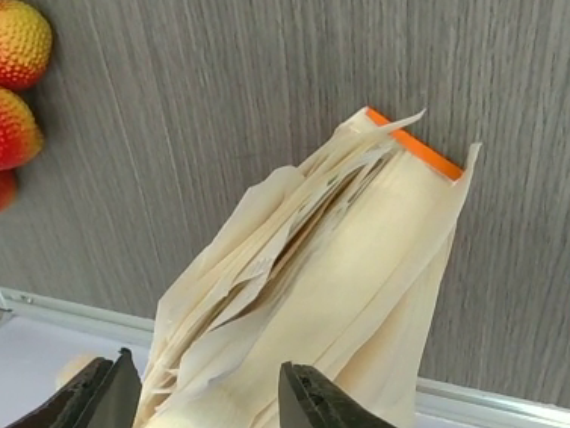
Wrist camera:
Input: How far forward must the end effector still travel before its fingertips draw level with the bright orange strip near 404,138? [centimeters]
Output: Around 10.1 centimeters.
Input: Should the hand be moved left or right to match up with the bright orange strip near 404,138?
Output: Right.
